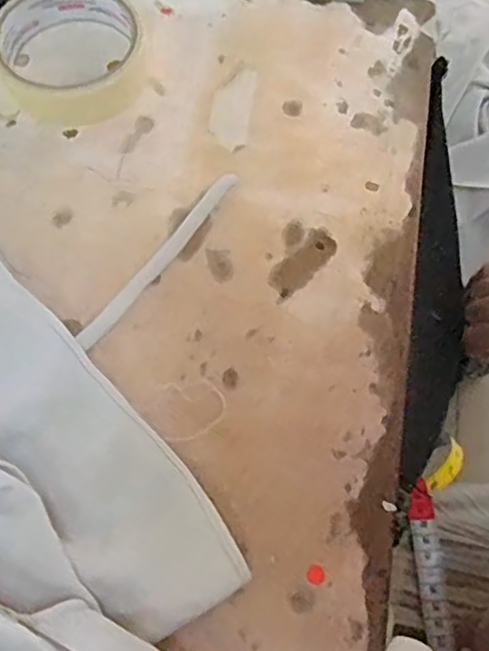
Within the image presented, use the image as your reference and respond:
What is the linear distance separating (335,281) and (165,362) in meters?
0.098

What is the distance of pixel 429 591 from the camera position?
39.2 cm

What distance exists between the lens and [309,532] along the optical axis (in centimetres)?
27.2

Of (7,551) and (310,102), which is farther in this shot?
(310,102)

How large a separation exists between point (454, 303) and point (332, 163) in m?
0.135

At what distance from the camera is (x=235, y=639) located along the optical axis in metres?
0.257

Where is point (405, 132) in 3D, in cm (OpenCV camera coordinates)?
(9.6, -11.5, 35.0)

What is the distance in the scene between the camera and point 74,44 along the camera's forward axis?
1.215 ft

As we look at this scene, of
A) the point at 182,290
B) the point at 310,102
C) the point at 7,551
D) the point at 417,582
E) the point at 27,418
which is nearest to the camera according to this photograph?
the point at 7,551

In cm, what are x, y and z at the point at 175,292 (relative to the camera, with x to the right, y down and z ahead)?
(-3.5, -1.7, 31.2)

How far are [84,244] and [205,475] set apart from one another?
0.454ft

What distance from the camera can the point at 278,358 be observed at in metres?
0.301

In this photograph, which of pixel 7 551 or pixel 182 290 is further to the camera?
pixel 182 290

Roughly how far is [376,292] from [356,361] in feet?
0.133

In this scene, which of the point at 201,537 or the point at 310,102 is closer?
the point at 201,537

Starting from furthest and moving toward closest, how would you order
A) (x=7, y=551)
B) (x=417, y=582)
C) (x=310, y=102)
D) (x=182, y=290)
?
(x=417, y=582), (x=310, y=102), (x=182, y=290), (x=7, y=551)

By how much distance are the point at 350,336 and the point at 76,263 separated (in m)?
0.148

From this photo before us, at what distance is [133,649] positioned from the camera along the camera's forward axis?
0.238 meters

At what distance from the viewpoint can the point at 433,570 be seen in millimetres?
396

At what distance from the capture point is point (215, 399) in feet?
0.958

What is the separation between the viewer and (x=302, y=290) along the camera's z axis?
0.314 meters

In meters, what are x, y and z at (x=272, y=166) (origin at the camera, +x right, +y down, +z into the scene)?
(0.016, -0.091, 0.340)

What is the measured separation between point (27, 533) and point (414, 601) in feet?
0.841
